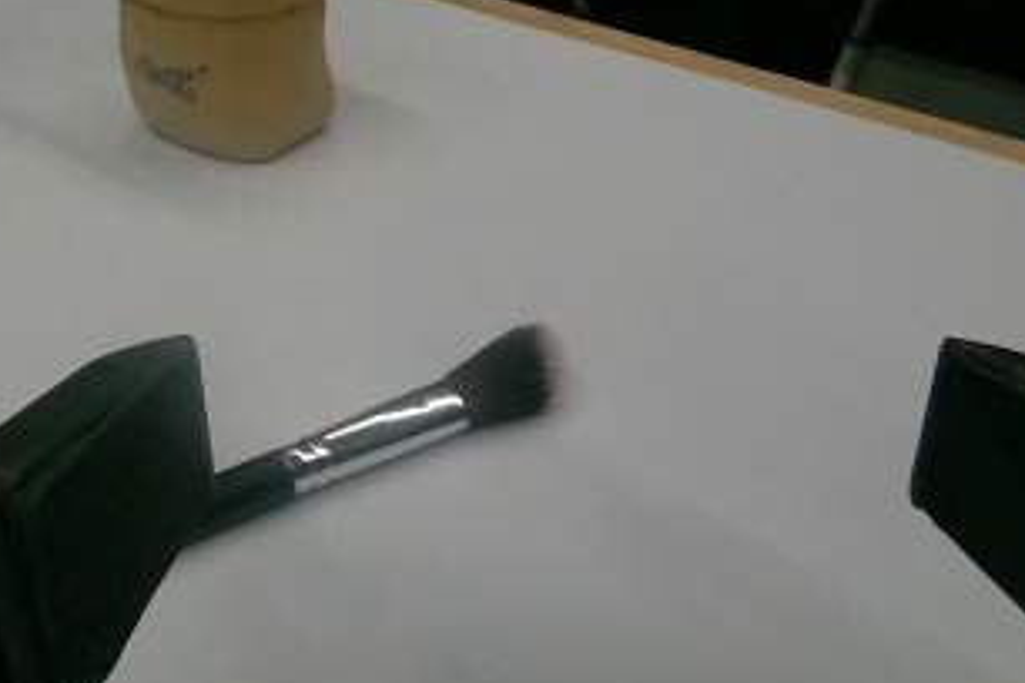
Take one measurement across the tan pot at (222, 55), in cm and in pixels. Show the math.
Actual span ≈ 7.9 cm
Edges: (122, 52), (322, 34)
Apparent span = sqrt((322 - 122)^2 + (52 - 34)^2) = 201 px
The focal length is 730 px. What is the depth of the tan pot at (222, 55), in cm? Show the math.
Distance from the camera = focal length * actual span / apparent span = 730 * 7.9 / 201 = 28.7 cm
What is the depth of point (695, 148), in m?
0.336
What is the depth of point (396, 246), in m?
0.259
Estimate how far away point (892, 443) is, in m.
0.202
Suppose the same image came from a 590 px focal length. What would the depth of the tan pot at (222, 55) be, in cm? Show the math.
Distance from the camera = focal length * actual span / apparent span = 590 * 7.9 / 201 = 23.2 cm
